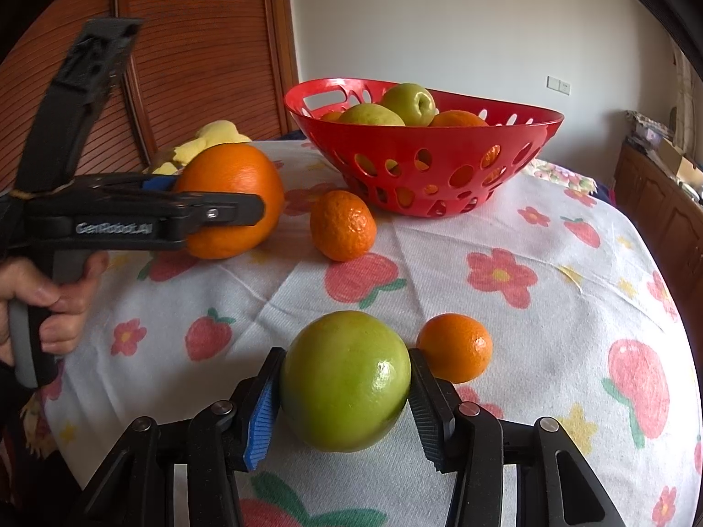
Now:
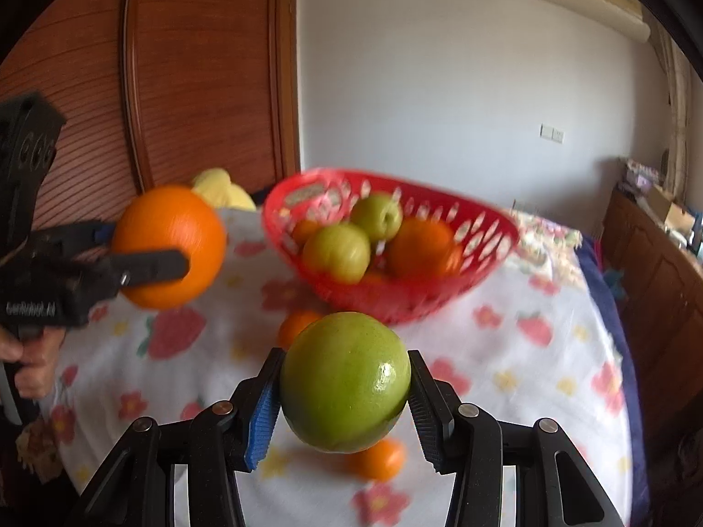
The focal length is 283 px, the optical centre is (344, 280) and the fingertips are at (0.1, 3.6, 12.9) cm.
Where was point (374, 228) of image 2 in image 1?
[409, 111]
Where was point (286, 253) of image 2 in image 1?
[314, 138]
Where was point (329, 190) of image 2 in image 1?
[350, 97]
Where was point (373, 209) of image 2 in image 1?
[405, 91]
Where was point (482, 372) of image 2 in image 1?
[544, 265]
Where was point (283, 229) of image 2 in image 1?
[309, 119]
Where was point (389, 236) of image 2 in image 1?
[425, 122]
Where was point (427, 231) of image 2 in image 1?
[464, 118]
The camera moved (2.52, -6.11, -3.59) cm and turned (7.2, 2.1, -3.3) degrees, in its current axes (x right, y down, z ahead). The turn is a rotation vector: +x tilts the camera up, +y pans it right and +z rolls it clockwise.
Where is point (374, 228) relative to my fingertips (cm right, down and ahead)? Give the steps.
Same point in image 1: (409, 111)
Lens distortion: too large to triangulate
Estimated depth ≈ 25.0 cm
Right of the camera = (x − centre x) × depth / focal length = (374 − 344) × 25.0 / 283 = 2.7 cm
Down from the camera = (y − centre y) × depth / focal length = (228 − 280) × 25.0 / 283 = -4.6 cm
Offset = (right, down, depth) − fingertips = (2.7, -4.6, 25.0) − (0.1, 3.6, 12.9) = (2.6, -8.2, 12.1) cm
Between the fingers? no
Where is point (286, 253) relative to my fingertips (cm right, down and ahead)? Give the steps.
Same point in image 1: (314, 138)
Lens distortion: too large to triangulate
Estimated depth ≈ 21.7 cm
Right of the camera = (x − centre x) × depth / focal length = (286 − 344) × 21.7 / 283 = -4.4 cm
Down from the camera = (y − centre y) × depth / focal length = (253 − 280) × 21.7 / 283 = -2.1 cm
Offset = (right, down, depth) − fingertips = (-4.4, -2.1, 21.7) − (0.1, 3.6, 12.9) = (-4.5, -5.7, 8.8) cm
Between the fingers? no
